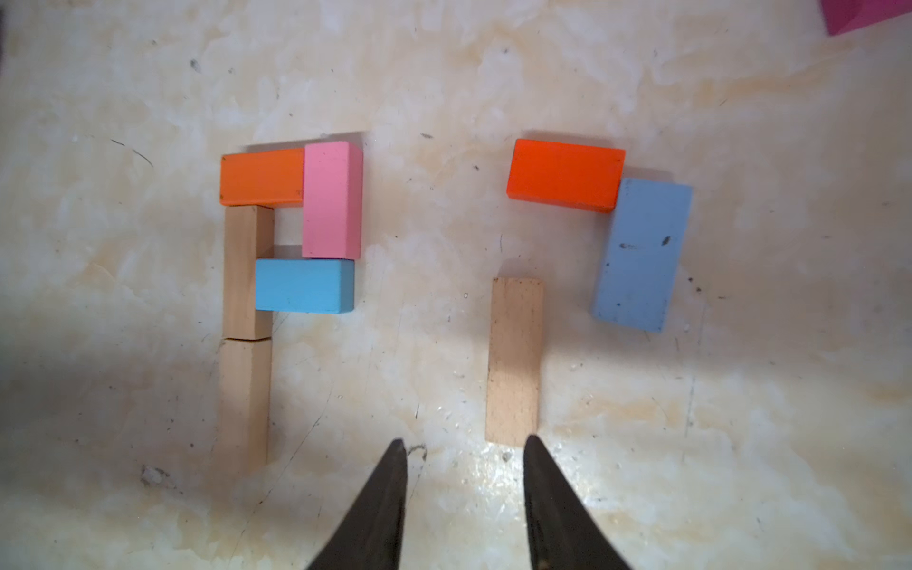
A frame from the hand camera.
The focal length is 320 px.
<question>What's the camera's distance to the light blue block at (x=647, y=224)?
[1] 14.0 centimetres
[2] 28.0 centimetres</question>
<answer>[1] 14.0 centimetres</answer>
<question>open gripper how much for the pink block at (x=334, y=161)?
[1] 3.3 centimetres
[2] 6.0 centimetres</question>
<answer>[1] 3.3 centimetres</answer>
<question>What's the span of the orange block at (x=558, y=175) along its longest direction?
[1] 5.0 centimetres
[2] 1.3 centimetres
[3] 3.2 centimetres
[4] 2.1 centimetres</question>
<answer>[1] 5.0 centimetres</answer>
<question>Camera-to-pink block at (x=334, y=161) range?
[1] 37.7 centimetres
[2] 17.7 centimetres</question>
<answer>[2] 17.7 centimetres</answer>
